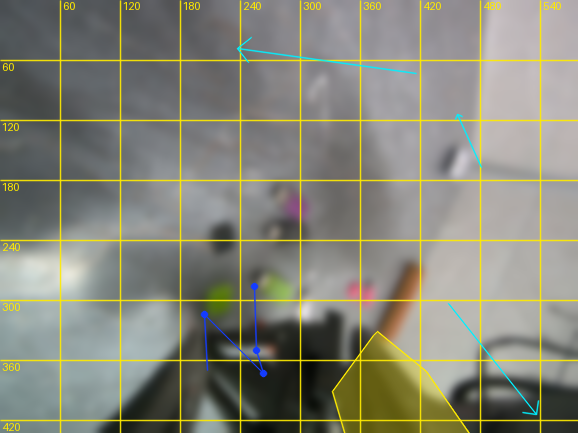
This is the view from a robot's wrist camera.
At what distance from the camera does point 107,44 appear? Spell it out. Nine centimetres.
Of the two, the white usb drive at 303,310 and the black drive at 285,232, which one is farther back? The white usb drive.
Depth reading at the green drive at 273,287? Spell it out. Twenty-two centimetres.
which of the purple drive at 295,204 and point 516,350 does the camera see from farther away Point 516,350.
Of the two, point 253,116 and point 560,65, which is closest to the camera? Point 253,116.
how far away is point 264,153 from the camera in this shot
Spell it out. Seventeen centimetres.
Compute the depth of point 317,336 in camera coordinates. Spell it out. Sixteen centimetres.
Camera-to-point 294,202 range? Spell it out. Twenty centimetres.
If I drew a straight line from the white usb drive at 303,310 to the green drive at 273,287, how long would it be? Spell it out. Eight centimetres.
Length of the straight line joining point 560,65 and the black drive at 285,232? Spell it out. Sixty-six centimetres.
